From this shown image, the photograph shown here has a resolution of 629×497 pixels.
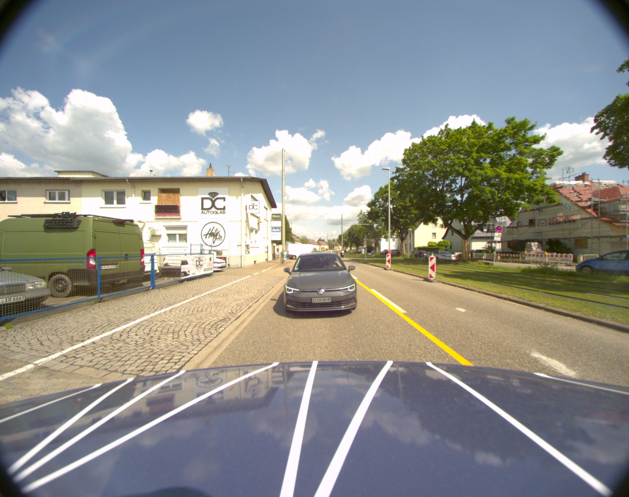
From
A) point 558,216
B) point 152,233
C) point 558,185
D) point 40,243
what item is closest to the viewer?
point 40,243

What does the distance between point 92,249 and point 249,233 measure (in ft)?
40.3

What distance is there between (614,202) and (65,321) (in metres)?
40.6

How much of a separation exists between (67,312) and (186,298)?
2.64 m

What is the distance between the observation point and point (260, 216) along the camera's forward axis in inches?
881

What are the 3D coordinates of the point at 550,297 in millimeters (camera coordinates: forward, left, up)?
(7508, -7977, -1573)

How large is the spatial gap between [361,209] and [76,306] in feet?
183

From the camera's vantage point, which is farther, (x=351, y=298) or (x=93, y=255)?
(x=93, y=255)

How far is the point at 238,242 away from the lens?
705 inches

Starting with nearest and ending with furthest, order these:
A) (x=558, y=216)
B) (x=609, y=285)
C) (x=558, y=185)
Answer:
(x=609, y=285), (x=558, y=216), (x=558, y=185)

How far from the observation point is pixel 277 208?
29.3m

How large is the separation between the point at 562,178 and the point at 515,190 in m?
12.1

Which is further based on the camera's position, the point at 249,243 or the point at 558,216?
the point at 558,216

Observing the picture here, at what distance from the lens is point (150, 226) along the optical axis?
17908 millimetres

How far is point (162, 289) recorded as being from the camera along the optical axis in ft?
29.3

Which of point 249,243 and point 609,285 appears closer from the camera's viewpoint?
point 609,285

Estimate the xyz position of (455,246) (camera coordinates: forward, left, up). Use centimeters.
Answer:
(4613, -2929, 90)

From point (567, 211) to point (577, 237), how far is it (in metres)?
3.20

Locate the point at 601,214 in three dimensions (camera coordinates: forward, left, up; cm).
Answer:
(2348, -3043, 389)

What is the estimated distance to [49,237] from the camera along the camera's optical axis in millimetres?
6664

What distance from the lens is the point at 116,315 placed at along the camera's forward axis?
5467 millimetres

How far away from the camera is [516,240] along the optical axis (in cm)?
3247

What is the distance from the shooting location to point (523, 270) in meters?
14.6
